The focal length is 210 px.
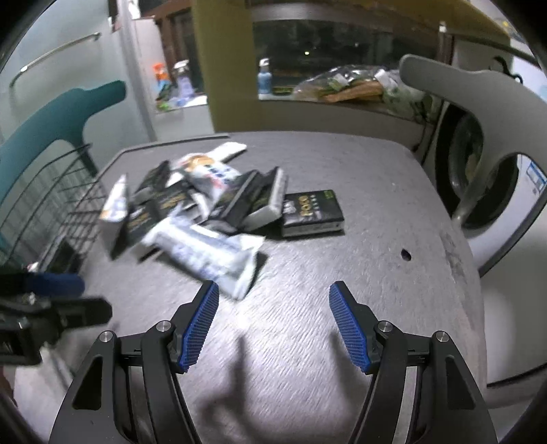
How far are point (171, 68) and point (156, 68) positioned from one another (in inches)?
3.61

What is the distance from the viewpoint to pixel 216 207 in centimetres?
21.9

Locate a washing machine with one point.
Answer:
[464, 149]

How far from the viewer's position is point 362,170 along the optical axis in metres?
0.297

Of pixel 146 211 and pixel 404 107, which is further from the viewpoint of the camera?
pixel 404 107

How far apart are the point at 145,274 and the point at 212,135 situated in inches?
12.43

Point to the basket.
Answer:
(61, 191)

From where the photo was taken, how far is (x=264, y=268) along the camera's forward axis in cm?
20.8

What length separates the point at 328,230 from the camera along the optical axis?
221 millimetres

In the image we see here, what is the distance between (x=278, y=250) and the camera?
22.0cm

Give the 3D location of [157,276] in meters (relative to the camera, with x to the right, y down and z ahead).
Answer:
(-0.128, 0.051, 0.209)

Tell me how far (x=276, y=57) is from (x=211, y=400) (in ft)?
3.801

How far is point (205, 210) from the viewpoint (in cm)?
26.5

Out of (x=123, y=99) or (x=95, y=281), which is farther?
(x=123, y=99)

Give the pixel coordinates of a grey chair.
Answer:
(461, 102)

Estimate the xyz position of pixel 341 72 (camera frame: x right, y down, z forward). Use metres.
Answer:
(0.318, -0.731, 0.752)

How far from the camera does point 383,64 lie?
679mm

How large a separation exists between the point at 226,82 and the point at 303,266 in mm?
578

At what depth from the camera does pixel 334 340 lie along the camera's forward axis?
0.516 feet

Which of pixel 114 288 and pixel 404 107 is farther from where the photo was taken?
pixel 404 107
